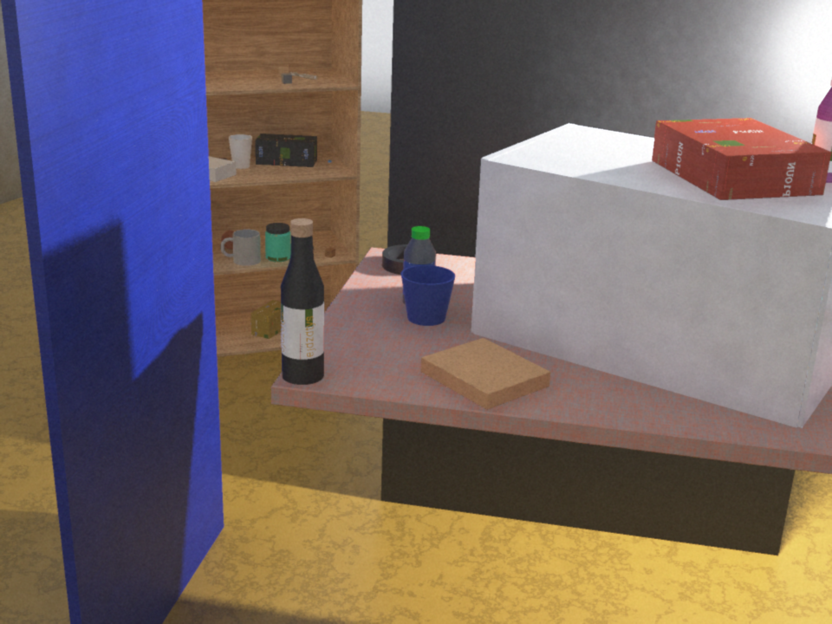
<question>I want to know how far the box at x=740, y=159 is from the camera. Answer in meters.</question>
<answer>approx. 1.43 m</answer>
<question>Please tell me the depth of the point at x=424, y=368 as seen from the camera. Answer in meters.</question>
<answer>approx. 1.57 m</answer>
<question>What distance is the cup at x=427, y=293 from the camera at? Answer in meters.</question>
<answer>approx. 1.70 m</answer>
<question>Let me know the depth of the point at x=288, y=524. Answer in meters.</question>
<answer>approx. 2.42 m</answer>
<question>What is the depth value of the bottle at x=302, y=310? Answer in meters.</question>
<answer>approx. 1.48 m</answer>
